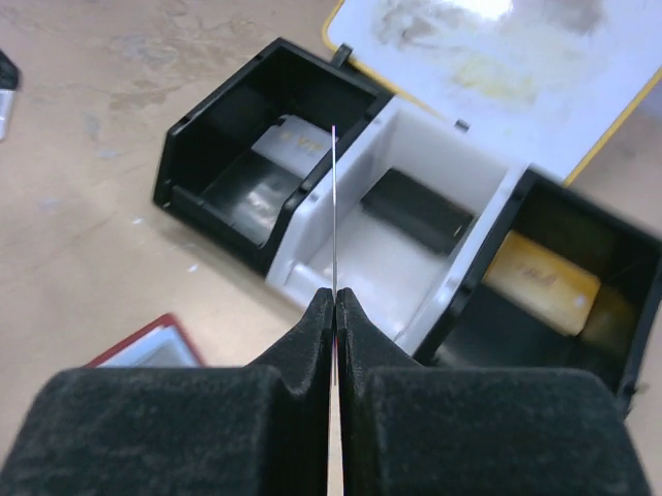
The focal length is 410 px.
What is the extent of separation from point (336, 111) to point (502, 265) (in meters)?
0.207

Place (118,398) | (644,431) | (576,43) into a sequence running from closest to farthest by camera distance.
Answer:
(118,398)
(644,431)
(576,43)

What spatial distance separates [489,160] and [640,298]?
0.480 feet

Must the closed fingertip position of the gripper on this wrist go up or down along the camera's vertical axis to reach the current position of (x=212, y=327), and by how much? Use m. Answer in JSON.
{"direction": "down", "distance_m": 0.043}

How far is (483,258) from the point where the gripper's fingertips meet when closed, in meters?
0.161

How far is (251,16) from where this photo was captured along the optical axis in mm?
490

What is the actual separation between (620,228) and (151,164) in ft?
1.339

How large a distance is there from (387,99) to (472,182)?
99 millimetres

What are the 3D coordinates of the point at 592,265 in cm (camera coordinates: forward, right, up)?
(34.4, 21.8, -1.0)

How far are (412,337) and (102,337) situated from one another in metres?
0.238

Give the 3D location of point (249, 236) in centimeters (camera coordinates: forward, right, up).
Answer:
(31.1, -6.7, 1.3)

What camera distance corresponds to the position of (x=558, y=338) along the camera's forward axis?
1.085 feet

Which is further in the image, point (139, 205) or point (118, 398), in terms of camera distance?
point (139, 205)

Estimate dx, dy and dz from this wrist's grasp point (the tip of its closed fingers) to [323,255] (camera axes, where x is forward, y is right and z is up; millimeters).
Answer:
(203, -12, 14)

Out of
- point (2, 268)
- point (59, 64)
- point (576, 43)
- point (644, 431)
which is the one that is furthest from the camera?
point (59, 64)

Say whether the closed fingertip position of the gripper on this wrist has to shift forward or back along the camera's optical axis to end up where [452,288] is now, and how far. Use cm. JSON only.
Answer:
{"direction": "forward", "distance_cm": 11.5}

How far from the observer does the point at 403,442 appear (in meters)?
0.030

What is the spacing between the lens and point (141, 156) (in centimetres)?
39.1

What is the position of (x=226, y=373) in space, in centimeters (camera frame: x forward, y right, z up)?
(3.4, -0.9, -1.0)

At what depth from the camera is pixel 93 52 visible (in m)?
0.449

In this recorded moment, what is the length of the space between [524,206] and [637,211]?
0.501 feet

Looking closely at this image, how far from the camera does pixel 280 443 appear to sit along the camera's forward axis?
0.040 metres

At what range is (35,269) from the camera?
33.6 centimetres

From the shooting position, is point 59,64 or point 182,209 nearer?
point 182,209

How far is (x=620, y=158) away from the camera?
425 millimetres

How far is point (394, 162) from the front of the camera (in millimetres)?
382

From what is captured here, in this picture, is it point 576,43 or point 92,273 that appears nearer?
point 92,273
